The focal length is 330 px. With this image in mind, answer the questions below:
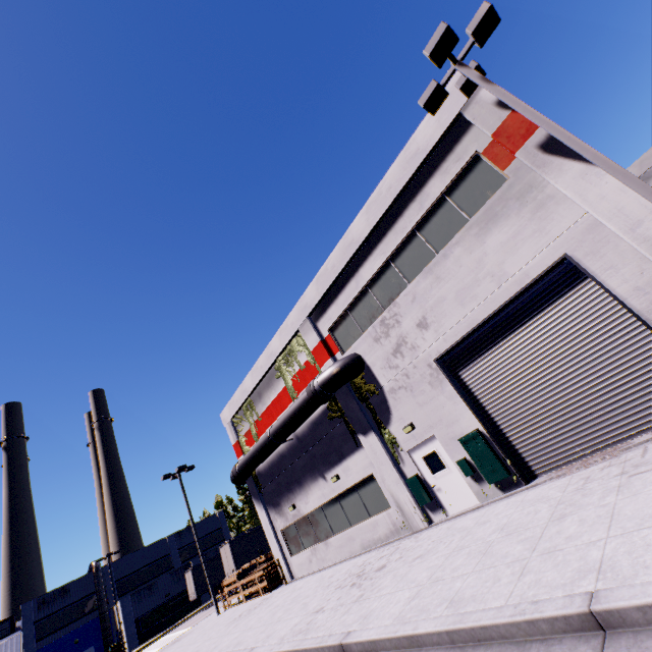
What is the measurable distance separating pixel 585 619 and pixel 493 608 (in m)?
1.31

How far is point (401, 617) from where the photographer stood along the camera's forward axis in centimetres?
597

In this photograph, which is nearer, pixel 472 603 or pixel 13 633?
pixel 472 603

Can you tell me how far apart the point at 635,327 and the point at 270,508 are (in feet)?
64.1

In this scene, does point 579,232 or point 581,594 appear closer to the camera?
point 581,594

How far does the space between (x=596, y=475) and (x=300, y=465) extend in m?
13.4

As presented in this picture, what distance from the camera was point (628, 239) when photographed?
772 cm

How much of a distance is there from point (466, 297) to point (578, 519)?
21.7 feet

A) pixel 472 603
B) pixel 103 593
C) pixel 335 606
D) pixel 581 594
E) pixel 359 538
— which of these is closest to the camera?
pixel 581 594

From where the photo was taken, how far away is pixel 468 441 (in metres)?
10.7

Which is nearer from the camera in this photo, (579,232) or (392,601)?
(392,601)

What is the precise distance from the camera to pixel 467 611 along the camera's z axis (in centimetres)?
487

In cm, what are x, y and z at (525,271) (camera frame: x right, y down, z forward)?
(578, -158, 945)

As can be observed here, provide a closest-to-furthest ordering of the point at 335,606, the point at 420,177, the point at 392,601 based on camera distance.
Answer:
the point at 392,601 < the point at 335,606 < the point at 420,177

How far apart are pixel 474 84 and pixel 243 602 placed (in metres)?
27.8

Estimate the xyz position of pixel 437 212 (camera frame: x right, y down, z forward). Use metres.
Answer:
(3.90, -3.97, 11.40)

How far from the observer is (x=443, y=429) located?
37.8 ft

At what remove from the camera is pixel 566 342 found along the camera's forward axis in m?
9.08

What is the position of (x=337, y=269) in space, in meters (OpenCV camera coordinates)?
(0.52, -2.50, 14.44)

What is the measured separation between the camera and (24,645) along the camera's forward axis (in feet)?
119

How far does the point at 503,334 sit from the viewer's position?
33.6 ft

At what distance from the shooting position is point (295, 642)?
7.90 meters

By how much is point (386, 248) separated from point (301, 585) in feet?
50.4
